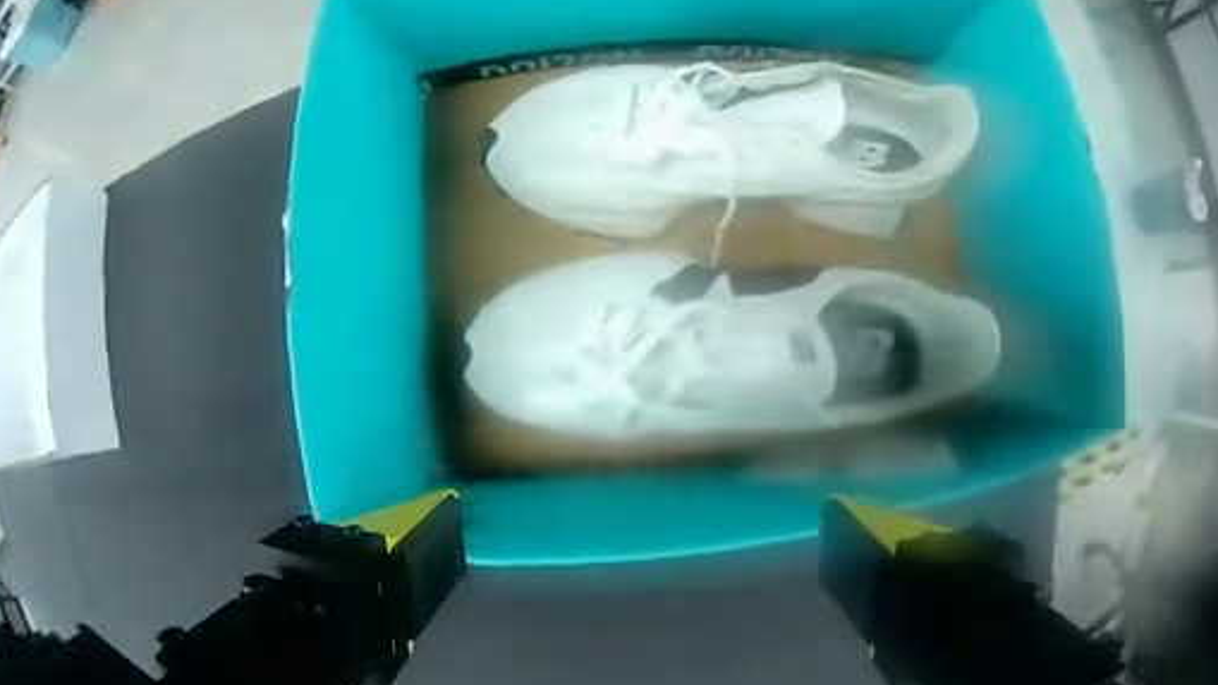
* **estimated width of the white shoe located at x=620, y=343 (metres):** 0.08
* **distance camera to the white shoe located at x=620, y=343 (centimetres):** 24
